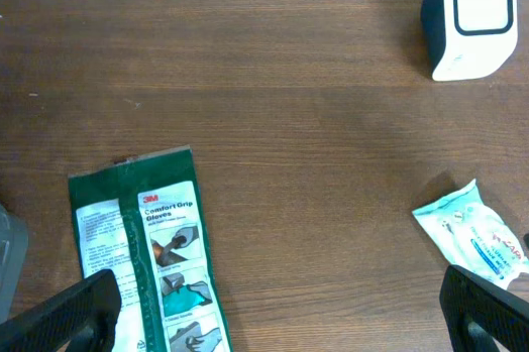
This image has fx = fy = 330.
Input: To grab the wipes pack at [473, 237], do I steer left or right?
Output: Right for the wipes pack at [473, 237].
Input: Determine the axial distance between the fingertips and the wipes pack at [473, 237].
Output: 216 mm more.
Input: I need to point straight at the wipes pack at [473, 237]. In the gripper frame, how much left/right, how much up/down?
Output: You'd move 208 mm right and 149 mm down.
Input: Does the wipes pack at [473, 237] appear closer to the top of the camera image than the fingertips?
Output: Yes.
